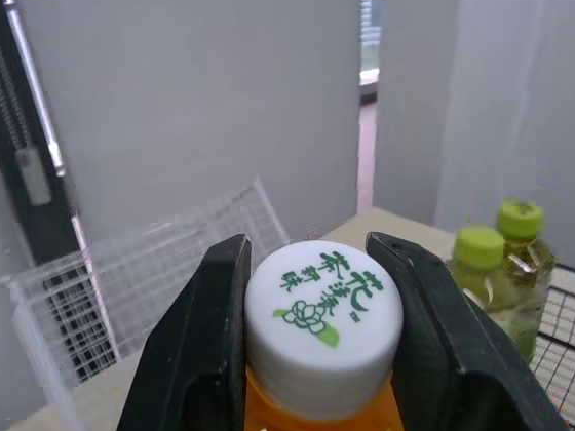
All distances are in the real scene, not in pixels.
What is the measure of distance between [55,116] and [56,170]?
76 millimetres

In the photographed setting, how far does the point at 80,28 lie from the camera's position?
0.54m

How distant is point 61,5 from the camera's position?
50.9cm

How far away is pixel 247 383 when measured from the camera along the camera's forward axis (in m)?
0.08

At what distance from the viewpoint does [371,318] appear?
0.07 meters

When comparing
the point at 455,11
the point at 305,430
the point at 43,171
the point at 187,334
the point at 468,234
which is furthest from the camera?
the point at 455,11

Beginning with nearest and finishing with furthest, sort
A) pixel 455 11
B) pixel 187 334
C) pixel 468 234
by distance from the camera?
pixel 187 334, pixel 468 234, pixel 455 11

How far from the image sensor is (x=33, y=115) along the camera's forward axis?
1.627 feet

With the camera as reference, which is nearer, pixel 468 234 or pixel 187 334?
pixel 187 334

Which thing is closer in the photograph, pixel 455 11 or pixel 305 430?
pixel 305 430

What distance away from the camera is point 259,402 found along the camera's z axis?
84 mm

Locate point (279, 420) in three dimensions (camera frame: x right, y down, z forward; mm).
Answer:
(-2, 42, 83)

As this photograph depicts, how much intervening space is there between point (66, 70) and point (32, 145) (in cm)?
12.0

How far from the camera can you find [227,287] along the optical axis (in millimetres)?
73

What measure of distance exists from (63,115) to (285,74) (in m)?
0.45

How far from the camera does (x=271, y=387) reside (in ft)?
0.25

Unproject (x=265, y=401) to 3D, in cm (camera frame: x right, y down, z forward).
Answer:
(-0.4, 3.8, 8.2)

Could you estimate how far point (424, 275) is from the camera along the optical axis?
7.6 centimetres

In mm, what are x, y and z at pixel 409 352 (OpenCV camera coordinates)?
(22, 25, 74)

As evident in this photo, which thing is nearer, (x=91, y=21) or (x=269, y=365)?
(x=269, y=365)

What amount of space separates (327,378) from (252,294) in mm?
21

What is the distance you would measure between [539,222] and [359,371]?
0.28m
